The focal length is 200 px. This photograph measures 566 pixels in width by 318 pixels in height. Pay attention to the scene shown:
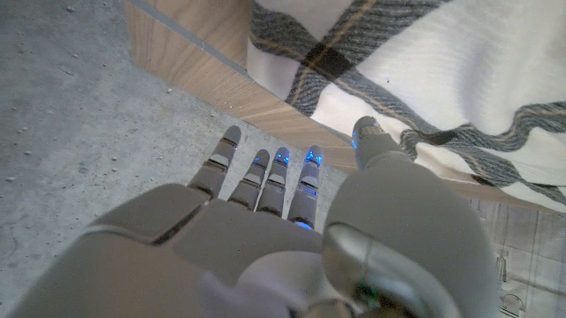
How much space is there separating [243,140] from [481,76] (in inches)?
17.08

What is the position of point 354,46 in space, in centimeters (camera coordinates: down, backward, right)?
(-8.2, -14.7, 5.0)

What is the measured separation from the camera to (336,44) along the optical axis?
0.493 ft

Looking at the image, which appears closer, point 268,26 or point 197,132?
point 268,26

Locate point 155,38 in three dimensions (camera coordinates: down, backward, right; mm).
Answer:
(-145, -241, -161)

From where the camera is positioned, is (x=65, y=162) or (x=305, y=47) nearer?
(x=305, y=47)

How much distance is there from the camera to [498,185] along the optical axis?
29.8cm

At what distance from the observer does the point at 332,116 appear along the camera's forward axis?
0.799 feet

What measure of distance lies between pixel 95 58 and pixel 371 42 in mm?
432

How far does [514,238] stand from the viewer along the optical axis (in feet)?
1.466

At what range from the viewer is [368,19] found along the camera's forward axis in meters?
0.125

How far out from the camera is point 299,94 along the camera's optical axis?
218mm

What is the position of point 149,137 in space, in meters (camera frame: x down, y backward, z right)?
(-0.051, -0.382, -0.267)

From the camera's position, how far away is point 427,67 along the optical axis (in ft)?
0.467

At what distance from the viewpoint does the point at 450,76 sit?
0.143 metres

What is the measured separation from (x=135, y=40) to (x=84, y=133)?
0.187 m

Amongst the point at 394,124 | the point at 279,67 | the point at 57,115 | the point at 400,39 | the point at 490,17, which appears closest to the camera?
the point at 490,17

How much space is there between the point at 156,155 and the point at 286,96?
0.315 m

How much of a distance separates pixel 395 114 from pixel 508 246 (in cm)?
51.0

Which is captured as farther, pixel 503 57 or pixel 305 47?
pixel 305 47

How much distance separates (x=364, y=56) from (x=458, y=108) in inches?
3.73

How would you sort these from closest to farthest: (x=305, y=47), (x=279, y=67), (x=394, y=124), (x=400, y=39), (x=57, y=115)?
(x=400, y=39) → (x=305, y=47) → (x=279, y=67) → (x=394, y=124) → (x=57, y=115)

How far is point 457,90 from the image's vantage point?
0.152 meters
